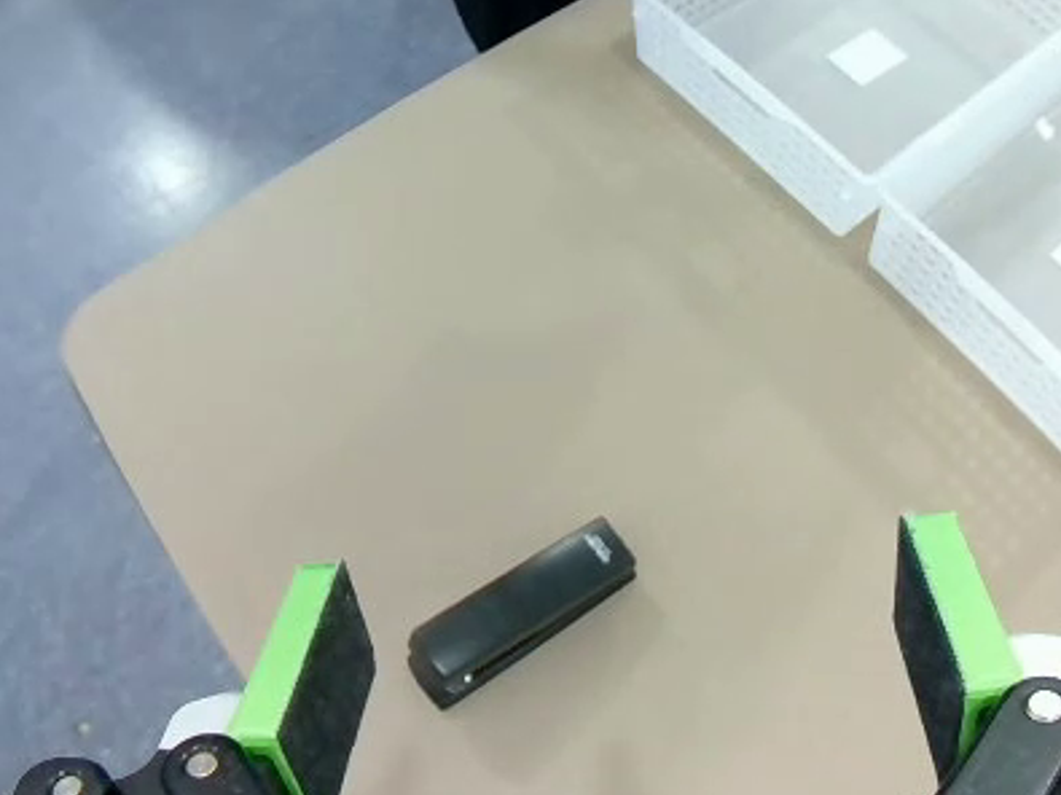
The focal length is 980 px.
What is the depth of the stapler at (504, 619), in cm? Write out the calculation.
Physical size ~ 11.5 cm
Opposite edges: (417, 678), (621, 543)
Apparent size = sqrt((621 - 417)**2 + (678 - 543)**2) = 245 px
Distance from the camera = focal length * physical size / apparent size = 980 * 11.5 / 245 = 46.0 cm
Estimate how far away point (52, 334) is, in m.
1.592
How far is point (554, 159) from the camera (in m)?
0.617
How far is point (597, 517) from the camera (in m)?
0.501
